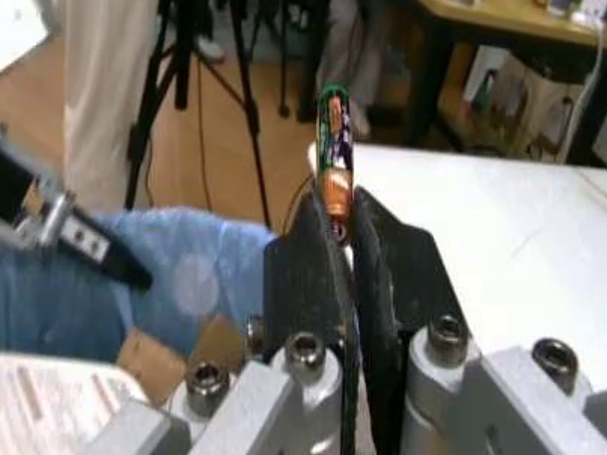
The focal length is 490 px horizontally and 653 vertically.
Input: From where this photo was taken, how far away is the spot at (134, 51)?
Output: about 969 mm
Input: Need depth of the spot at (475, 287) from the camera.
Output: about 422 mm
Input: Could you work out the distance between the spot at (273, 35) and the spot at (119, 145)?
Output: about 1756 mm
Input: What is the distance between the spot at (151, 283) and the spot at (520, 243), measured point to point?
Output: about 357 mm
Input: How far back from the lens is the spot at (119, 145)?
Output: about 1062 mm
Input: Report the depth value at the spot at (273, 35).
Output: about 2674 mm
